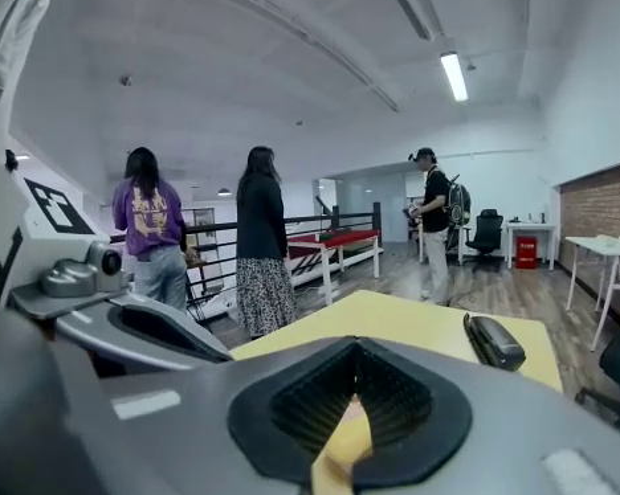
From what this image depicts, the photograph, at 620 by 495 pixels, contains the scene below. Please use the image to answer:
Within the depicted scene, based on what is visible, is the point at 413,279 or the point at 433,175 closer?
the point at 433,175

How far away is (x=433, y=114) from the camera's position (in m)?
3.222

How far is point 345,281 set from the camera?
9.995 ft

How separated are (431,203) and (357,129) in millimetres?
4052

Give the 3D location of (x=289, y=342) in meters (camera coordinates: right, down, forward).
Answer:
(-0.055, 0.223, 0.458)

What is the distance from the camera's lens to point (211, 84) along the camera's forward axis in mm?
3042

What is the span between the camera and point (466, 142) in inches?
112.88

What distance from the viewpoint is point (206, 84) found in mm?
3017

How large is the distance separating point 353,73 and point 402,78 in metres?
0.915

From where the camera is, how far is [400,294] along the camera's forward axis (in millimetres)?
2272

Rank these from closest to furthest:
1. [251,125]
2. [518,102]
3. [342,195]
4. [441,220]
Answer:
1. [441,220]
2. [518,102]
3. [251,125]
4. [342,195]

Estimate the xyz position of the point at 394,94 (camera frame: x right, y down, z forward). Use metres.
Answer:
(1.552, -3.144, 3.183)

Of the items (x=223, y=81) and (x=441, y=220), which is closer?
(x=441, y=220)

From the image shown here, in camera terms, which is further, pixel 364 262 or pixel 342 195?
pixel 342 195

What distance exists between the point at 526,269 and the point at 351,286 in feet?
9.636

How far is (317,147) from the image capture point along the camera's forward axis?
5679 millimetres

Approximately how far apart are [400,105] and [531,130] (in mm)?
2803

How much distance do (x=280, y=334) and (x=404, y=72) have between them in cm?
407.4

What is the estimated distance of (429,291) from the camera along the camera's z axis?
2194mm

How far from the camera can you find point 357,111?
164.59 inches

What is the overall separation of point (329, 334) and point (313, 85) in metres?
4.347

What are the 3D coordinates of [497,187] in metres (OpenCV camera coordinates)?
(3.454, -1.157, 2.609)

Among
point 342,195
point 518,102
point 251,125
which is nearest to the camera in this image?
point 518,102
